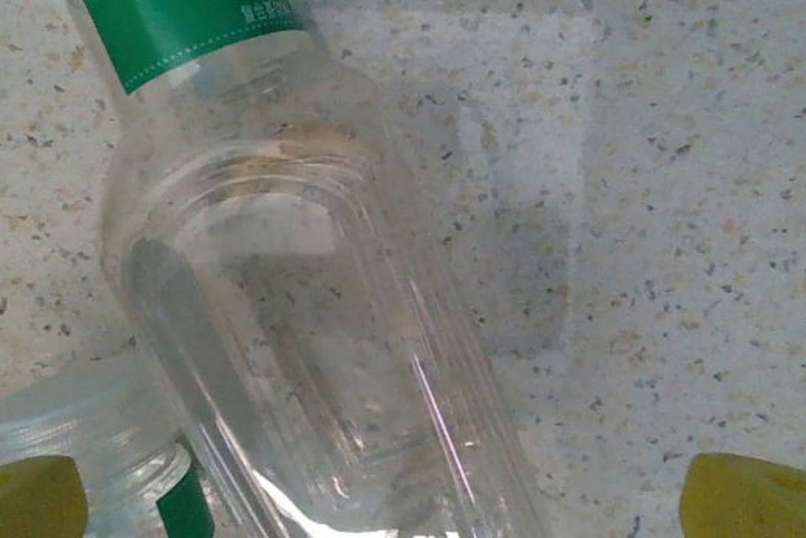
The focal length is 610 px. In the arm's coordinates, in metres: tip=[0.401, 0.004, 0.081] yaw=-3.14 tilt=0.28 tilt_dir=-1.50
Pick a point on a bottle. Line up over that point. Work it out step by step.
Bottle: pixel (270, 260)
Where the gripper would land: (381, 434)
Offset right in the image ≈ -0.018 m
Offset up in the image ≈ 0.033 m
Image right, in the arm's axes = (cos(yaw), sin(yaw)) = (cos(-3.14), sin(-3.14)) = (-1.000, -0.002)
Image up, in the arm's axes = (-sin(yaw), cos(yaw)) = (0.002, -1.000)
Move = offset right * image right + offset up * image up = -0.018 * (-1.000, -0.002) + 0.033 * (0.002, -1.000) = (0.018, -0.033) m
Target = tip + move = (0.401, 0.004) + (0.018, -0.033) = (0.419, -0.029) m
Length of the move = sqrt(0.018^2 + (-0.033)^2) = 0.038 m
Lined up before the move (within 0.02 m)? 0.038 >= 0.02, so no
